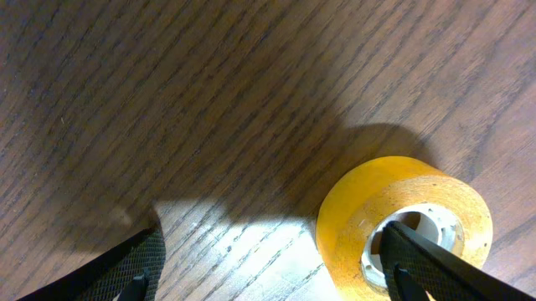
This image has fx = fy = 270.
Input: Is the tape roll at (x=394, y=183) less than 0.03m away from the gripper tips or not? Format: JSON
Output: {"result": false}
